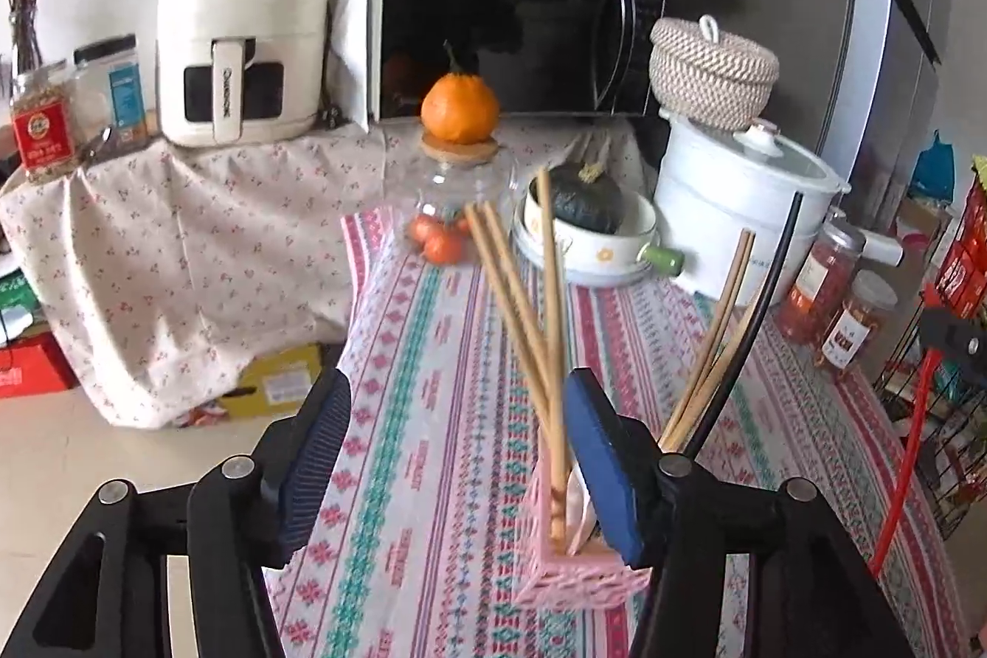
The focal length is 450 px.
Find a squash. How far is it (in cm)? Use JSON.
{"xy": [458, 111], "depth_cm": 43.6}
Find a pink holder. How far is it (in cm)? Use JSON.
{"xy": [548, 577], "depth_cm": 17.9}
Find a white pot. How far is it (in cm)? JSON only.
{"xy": [721, 181], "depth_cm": 41.4}
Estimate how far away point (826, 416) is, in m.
0.333
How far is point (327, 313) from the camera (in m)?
0.685
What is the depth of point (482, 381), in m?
0.368
